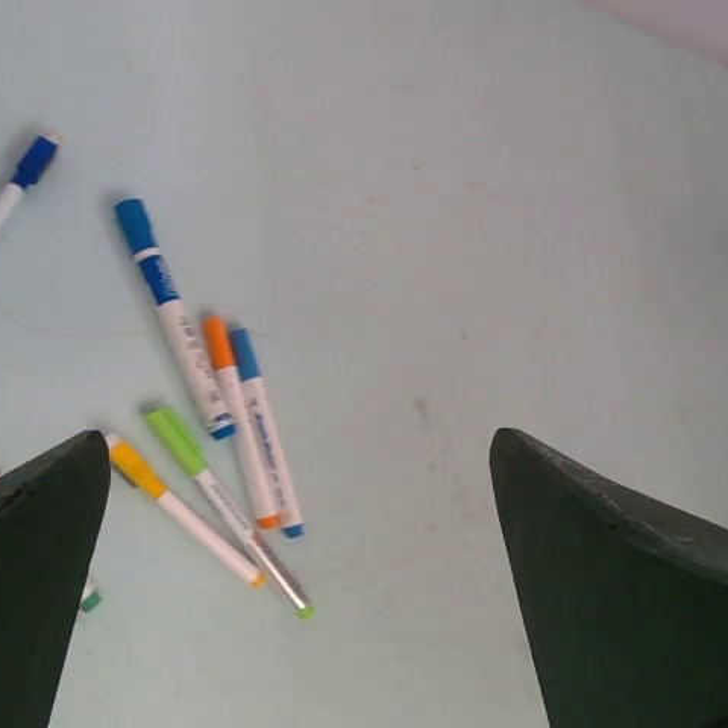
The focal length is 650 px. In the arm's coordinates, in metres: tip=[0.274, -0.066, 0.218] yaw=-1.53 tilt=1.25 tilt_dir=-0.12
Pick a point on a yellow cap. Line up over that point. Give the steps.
Yellow cap: pixel (128, 461)
Going straight down, the gripper lands at: (119, 521)
Gap right in the image ≈ 0.000 m
Gap up in the image ≈ 0.028 m
Image right, in the arm's axes = (cos(yaw), sin(yaw)) = (cos(-1.53), sin(-1.53)) = (0.041, -0.999)
Image up, in the arm's axes = (-sin(yaw), cos(yaw)) = (0.999, 0.041)
Move = gap right × image right + gap up × image up = 0.000 × (0.041, -0.999) + 0.028 × (0.999, 0.041) = (0.028, 0.001) m
New position = tip + move = (0.274, -0.066) + (0.028, 0.001) = (0.302, -0.065) m
Length of the move = √(0.028² + 0.001²) = 0.028 m
Lined up before the move (within 0.02 m)? 0.028 ≥ 0.02, so no
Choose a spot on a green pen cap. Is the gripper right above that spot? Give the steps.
Green pen cap: pixel (164, 420)
Going straight down, the gripper lands at: (119, 521)
Gap right in the image ≈ 0.017 m
Gap up in the image ≈ 0.052 m
Image right, in the arm's axes = (cos(yaw), sin(yaw)) = (cos(-1.53), sin(-1.53)) = (0.041, -0.999)
Image up, in the arm's axes = (-sin(yaw), cos(yaw)) = (0.999, 0.041)
Move = gap right × image right + gap up × image up = 0.017 × (0.041, -0.999) + 0.052 × (0.999, 0.041) = (0.053, -0.015) m
New position = tip + move = (0.274, -0.066) + (0.053, -0.015) = (0.327, -0.081) m
Length of the move = √(0.053² + (-0.015)²) = 0.055 m
Lined up (within 0.02 m)? 0.055 ≥ 0.02, so no
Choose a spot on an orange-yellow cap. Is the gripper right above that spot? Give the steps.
Orange-yellow cap: pixel (213, 326)
Going straight down, the gripper lands at: (119, 521)
Gap right in the image ≈ 0.040 m
Gap up in the image ≈ 0.108 m
Image right, in the arm's axes = (cos(yaw), sin(yaw)) = (cos(-1.53), sin(-1.53)) = (0.041, -0.999)
Image up, in the arm's axes = (-sin(yaw), cos(yaw)) = (0.999, 0.041)
Move = gap right × image right + gap up × image up = 0.040 × (0.041, -0.999) + 0.108 × (0.999, 0.041) = (0.110, -0.036) m
New position = tip + move = (0.274, -0.066) + (0.110, -0.036) = (0.384, -0.102) m
Length of the move = √(0.110² + (-0.036)²) = 0.116 m
Lined up (within 0.02 m)? 0.116 ≥ 0.02, so no
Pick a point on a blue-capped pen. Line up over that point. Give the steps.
Blue-capped pen: pixel (38, 155)
Going straight down, the gripper lands at: (119, 521)
Gap right in the image ≈ -0.063 m
Gap up in the image ≈ 0.186 m
Image right, in the arm's axes = (cos(yaw), sin(yaw)) = (cos(-1.53), sin(-1.53)) = (0.041, -0.999)
Image up, in the arm's axes = (-sin(yaw), cos(yaw)) = (0.999, 0.041)
Move = gap right × image right + gap up × image up = -0.063 × (0.041, -0.999) + 0.186 × (0.999, 0.041) = (0.183, 0.071) m
New position = tip + move = (0.274, -0.066) + (0.183, 0.071) = (0.457, 0.005) m
Length of the move = √(0.183² + 0.071²) = 0.196 m
Lined up before the move (within 0.02 m)? 0.196 ≥ 0.02, so no
